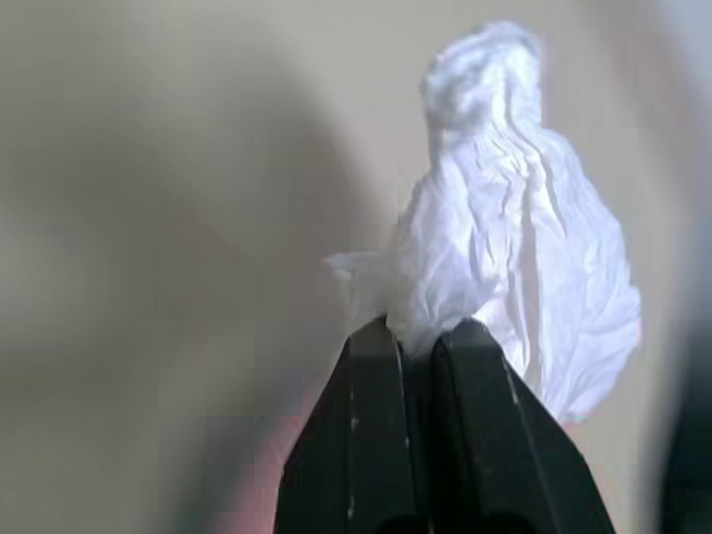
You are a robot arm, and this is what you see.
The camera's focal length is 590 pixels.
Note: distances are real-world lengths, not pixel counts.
Going straight from point (440, 265) to point (525, 180) covers 1.3 inches.
Between the crumpled white tissue located at (515, 258) and point (289, 99), the one that comes first in depth is the crumpled white tissue located at (515, 258).
The estimated depth of point (299, 75) from the camera is 8.5 inches.
